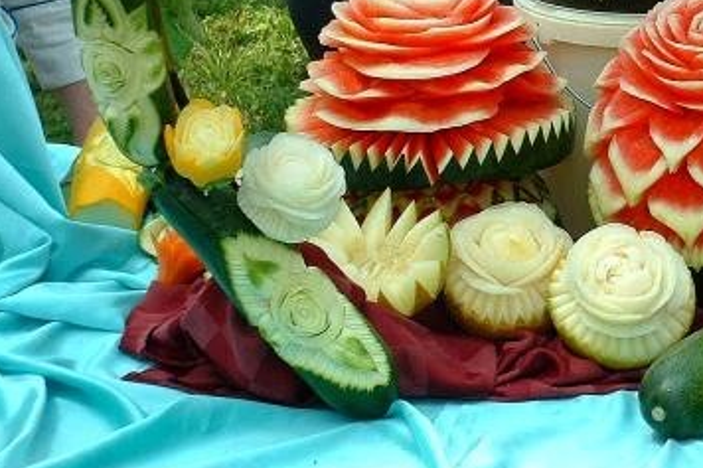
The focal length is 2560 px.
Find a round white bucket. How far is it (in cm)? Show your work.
Pixel: (579, 74)
Edges: (573, 8), (575, 235)
Size in pixels = √((575 - 573)² + (235 - 8)²) = 227 px
Real size ≈ 22.3 cm
Distance from the camera = focal length · real size / size in pixels = 2560 · 22.3 / 227 = 251.5 cm
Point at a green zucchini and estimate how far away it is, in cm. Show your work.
Pixel: (285, 301)
Edges: (166, 176), (390, 407)
Size in pixels = √((390 - 166)² + (407 - 176)²) = 322 px
Real size ≈ 27.7 cm
Distance from the camera = focal length · real size / size in pixels = 2560 · 27.7 / 322 = 220.2 cm
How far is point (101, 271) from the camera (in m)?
2.562
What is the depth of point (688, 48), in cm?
231.4
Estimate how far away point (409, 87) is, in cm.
235.6
